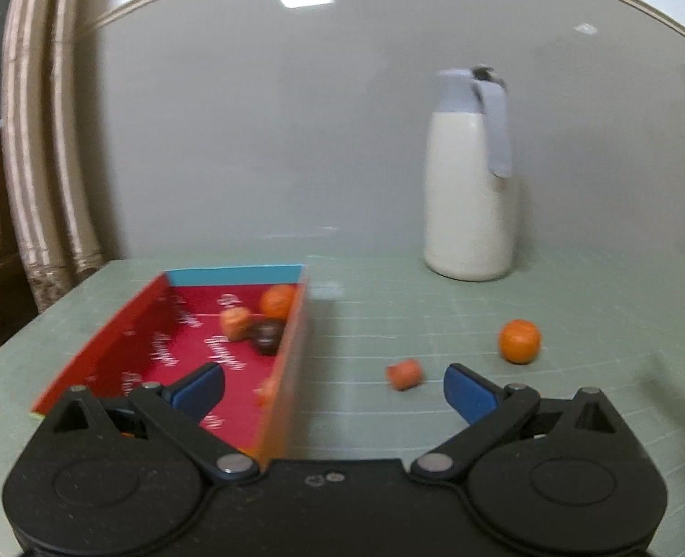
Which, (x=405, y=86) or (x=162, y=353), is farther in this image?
(x=405, y=86)

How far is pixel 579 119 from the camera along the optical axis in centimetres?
43.2

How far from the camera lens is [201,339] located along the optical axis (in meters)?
0.318

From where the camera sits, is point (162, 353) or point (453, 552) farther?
point (162, 353)

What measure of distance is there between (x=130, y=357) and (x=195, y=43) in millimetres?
523

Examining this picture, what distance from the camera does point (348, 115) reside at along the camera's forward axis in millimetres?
486

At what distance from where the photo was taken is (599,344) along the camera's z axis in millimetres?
266

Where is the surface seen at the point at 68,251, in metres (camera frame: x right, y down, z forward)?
(-0.551, -0.057, 0.518)

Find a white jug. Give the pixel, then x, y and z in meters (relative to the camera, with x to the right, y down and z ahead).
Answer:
[470, 195], at (0.148, -0.097, 0.366)

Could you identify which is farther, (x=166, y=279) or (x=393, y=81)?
(x=393, y=81)

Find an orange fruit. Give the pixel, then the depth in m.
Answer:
[519, 341], 0.250 m

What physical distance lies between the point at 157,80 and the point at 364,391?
61.9cm

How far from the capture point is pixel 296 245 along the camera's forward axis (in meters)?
0.578

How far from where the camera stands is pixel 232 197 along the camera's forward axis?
556mm

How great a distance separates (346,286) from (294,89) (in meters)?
0.324

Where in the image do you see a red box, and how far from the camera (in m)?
[116, 341], 0.249 m

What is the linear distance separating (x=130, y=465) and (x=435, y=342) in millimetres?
287

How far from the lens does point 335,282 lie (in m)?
0.437

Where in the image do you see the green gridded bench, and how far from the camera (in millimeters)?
(390, 432), 214 millimeters

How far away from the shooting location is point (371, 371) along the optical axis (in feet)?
0.902

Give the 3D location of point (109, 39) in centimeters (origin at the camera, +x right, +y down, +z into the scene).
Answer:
(-47.6, -49.6, 43.8)
